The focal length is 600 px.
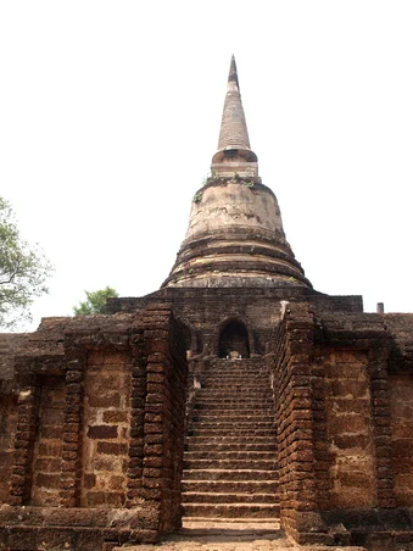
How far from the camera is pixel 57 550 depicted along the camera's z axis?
274 inches

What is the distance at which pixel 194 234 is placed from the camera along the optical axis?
2402cm

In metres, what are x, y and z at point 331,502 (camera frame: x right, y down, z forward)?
(1.58, 2.85, 7.39)

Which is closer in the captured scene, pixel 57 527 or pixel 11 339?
pixel 57 527

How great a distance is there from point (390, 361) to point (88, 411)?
4119mm

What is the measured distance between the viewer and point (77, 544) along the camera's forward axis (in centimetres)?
698

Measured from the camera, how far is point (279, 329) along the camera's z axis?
9178mm

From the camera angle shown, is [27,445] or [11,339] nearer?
[27,445]

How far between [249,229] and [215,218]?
169 centimetres

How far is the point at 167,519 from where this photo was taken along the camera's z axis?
7.73 m

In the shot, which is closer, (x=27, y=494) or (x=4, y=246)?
(x=27, y=494)

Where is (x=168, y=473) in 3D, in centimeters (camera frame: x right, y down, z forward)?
(-50, 261, 782)

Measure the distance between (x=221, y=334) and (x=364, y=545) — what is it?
1295 centimetres

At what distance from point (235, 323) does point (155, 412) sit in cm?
1242

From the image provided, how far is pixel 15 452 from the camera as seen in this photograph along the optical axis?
8.13 m

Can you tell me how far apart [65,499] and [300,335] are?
3625 millimetres

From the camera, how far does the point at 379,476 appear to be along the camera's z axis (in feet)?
24.3

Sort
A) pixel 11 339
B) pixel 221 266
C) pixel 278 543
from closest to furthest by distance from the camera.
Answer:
pixel 278 543 → pixel 11 339 → pixel 221 266

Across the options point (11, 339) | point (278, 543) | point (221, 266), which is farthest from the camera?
point (221, 266)

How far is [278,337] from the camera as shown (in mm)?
9504

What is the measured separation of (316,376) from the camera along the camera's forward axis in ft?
25.4

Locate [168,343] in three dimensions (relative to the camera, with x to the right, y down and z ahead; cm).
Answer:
(-50, 90, 796)

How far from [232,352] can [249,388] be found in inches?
167
